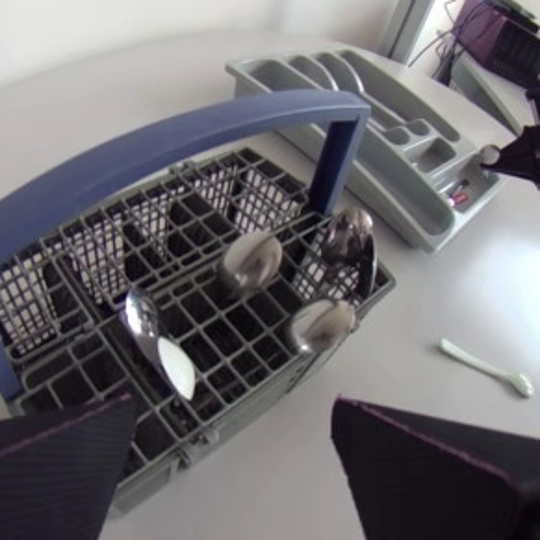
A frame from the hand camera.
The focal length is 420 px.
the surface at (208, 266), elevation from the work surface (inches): 4.8
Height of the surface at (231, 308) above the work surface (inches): 4.7
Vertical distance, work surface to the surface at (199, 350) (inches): 4.6
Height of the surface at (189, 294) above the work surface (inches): 4.9
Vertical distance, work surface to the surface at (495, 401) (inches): 0.0
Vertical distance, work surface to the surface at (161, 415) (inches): 4.7
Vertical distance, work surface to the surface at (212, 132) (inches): 8.6
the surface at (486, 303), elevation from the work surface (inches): 0.0
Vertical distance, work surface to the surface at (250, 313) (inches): 4.7
